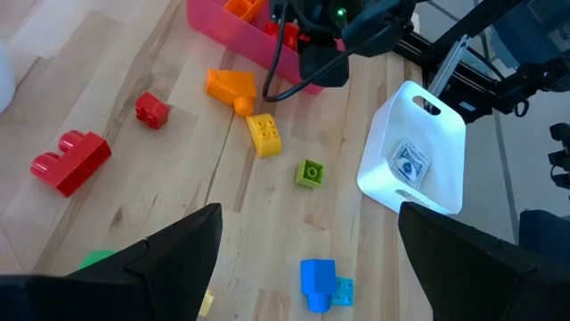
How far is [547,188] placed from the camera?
2243mm

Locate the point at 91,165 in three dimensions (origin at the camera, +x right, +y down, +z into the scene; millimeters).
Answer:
(-205, 2, 299)

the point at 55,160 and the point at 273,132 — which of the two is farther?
the point at 273,132

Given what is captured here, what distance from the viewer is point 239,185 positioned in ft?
1.226

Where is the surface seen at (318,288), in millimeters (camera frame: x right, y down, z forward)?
(36, 145, 334)

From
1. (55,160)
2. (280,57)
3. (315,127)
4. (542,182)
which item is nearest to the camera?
(55,160)

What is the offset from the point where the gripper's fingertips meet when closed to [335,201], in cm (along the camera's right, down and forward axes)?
(6.0, 3.7, 31.6)

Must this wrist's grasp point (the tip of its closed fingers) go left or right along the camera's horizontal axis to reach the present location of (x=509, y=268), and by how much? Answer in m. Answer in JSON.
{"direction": "right", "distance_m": 0.037}

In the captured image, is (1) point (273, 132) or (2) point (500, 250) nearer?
(2) point (500, 250)

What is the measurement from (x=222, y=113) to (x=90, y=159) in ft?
0.551

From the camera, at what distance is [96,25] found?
372 mm

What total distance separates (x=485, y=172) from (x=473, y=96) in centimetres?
165.9

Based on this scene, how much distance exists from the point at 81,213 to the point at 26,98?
14.3 centimetres

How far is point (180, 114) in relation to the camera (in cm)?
37.6

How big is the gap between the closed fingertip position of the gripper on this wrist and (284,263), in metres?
0.274

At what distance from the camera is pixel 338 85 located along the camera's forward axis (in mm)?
377

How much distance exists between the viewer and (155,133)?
35.3 cm

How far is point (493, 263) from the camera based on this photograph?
0.064 m

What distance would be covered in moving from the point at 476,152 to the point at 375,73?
6.285 feet

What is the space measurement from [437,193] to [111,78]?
0.497m

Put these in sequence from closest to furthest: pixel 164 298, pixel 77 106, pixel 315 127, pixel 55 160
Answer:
1. pixel 164 298
2. pixel 55 160
3. pixel 77 106
4. pixel 315 127

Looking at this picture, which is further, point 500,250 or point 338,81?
point 338,81

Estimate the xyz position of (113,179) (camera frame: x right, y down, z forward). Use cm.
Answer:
(-19.2, 1.8, 31.7)

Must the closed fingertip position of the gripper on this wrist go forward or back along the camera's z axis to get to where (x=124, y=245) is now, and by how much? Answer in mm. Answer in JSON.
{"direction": "forward", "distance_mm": 190}

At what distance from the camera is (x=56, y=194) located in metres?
0.291

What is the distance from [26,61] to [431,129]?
59.3cm

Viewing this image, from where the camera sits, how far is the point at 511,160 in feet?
7.249
